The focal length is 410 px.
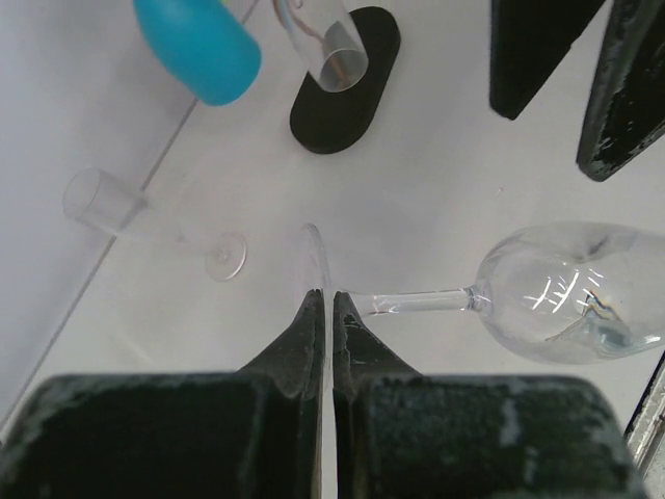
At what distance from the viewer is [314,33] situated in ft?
1.065

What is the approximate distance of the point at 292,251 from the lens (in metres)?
0.509

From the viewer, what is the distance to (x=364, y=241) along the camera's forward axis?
470 millimetres

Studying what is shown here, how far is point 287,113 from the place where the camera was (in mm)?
587

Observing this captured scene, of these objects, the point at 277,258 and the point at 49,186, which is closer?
the point at 277,258

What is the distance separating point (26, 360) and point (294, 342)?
0.783 metres

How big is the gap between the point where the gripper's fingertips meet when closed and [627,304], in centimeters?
11.9

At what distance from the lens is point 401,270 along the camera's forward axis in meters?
0.439

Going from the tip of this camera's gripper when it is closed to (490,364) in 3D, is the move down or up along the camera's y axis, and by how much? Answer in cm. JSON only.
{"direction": "down", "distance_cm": 8.7}

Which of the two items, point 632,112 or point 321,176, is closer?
point 632,112

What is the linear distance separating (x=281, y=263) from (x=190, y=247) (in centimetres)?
16.5

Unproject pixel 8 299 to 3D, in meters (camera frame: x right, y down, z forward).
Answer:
(-0.502, 0.076, 0.614)

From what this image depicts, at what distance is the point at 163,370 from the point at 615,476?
591 mm

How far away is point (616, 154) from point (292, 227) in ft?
1.398

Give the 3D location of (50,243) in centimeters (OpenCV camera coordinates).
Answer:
(-44.8, -1.0, 62.9)

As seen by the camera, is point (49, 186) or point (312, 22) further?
point (49, 186)

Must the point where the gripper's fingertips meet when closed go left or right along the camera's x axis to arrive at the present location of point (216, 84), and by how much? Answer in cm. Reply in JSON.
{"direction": "left", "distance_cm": 10.6}

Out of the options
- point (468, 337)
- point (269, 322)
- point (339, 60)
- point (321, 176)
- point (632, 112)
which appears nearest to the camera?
point (632, 112)

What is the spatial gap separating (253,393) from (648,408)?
0.394 m

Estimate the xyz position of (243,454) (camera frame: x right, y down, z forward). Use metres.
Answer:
(-0.007, 0.016, 0.032)

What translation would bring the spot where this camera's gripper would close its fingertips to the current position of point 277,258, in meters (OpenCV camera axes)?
(-0.071, -0.008, 0.367)

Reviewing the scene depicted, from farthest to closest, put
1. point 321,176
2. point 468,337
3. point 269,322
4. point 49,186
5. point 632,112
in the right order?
point 49,186 → point 321,176 → point 269,322 → point 468,337 → point 632,112

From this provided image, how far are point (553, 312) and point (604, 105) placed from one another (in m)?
0.085

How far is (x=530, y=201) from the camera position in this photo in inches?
15.82

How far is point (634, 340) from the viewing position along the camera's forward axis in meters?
0.166

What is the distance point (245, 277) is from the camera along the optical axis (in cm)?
52.9

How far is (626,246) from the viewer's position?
0.166 m
